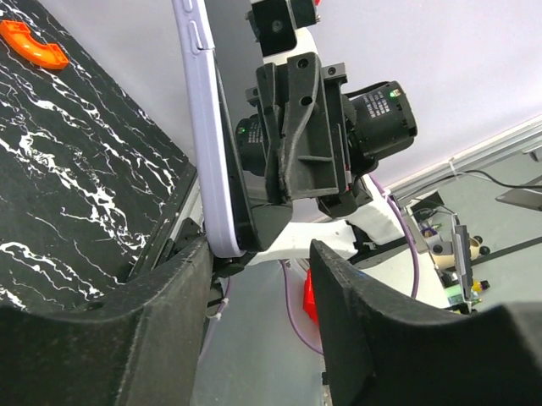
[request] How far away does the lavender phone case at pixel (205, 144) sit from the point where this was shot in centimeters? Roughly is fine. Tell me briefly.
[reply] Depth: 13 centimeters.
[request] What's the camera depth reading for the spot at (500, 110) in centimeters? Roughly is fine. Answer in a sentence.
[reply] I'd say 63 centimeters.
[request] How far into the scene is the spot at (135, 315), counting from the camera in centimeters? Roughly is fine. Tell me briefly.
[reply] Maybe 7 centimeters.
